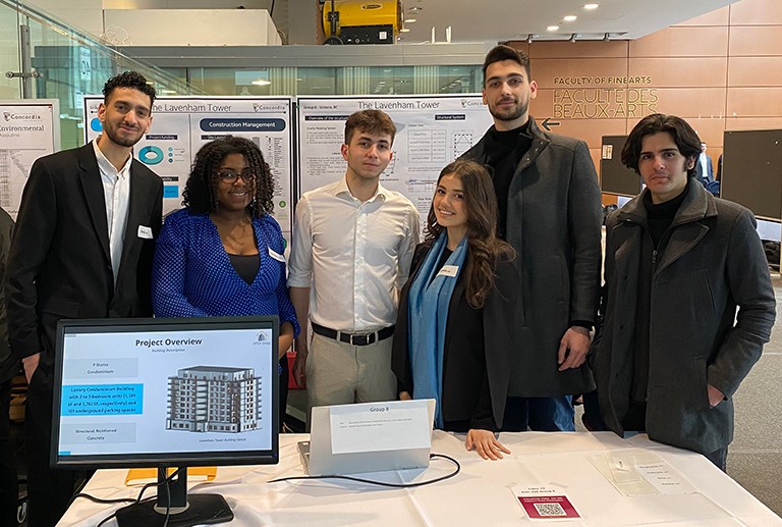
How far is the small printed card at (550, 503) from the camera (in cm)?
156.4
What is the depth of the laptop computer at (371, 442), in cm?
170.8
